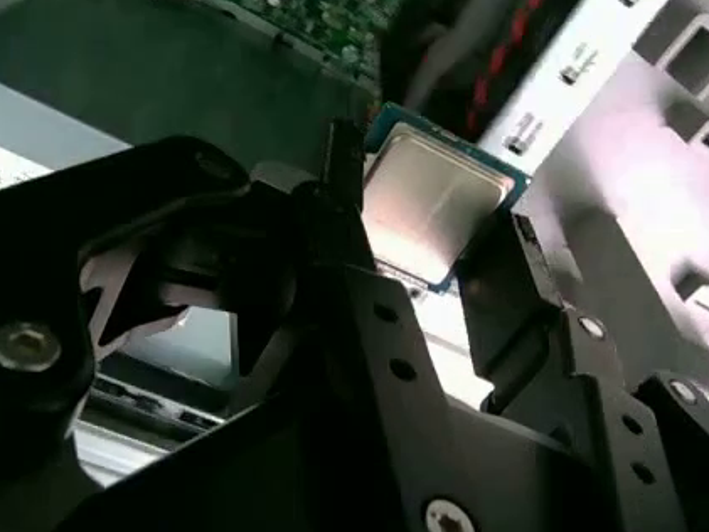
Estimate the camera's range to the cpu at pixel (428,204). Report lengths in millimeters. 149 millimeters
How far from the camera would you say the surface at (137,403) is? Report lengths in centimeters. 23.8 centimeters
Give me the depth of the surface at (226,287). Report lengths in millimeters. 112 millimeters
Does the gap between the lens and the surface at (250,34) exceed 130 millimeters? yes
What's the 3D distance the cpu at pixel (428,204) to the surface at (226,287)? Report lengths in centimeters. 5.6 centimeters
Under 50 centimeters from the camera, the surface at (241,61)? yes
